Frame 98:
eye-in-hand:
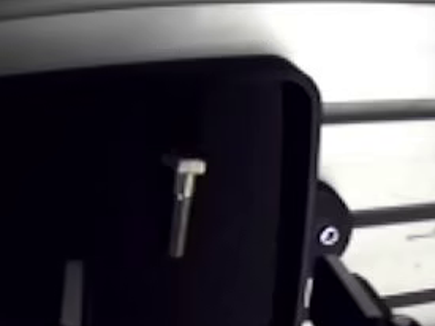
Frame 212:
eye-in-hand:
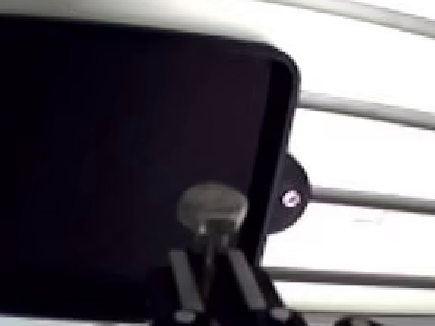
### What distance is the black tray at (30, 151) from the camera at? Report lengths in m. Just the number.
0.275

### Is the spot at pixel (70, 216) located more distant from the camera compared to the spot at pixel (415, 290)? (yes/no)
No.

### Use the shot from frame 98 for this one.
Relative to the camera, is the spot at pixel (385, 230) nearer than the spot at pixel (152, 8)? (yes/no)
No.

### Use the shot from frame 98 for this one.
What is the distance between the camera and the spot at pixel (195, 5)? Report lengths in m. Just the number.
0.216

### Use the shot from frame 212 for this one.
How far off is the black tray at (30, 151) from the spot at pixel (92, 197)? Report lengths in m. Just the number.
0.038

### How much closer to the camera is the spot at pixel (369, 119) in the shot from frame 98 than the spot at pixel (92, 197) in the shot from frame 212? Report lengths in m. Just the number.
0.039

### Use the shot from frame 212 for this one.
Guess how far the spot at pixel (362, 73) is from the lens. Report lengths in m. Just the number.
0.309

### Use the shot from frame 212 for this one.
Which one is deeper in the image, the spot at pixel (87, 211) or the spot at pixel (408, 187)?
spot at pixel (408, 187)

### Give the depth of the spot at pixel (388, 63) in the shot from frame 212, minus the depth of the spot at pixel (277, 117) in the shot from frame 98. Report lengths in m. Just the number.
0.083

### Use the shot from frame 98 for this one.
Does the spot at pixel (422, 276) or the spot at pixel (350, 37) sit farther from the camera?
spot at pixel (422, 276)

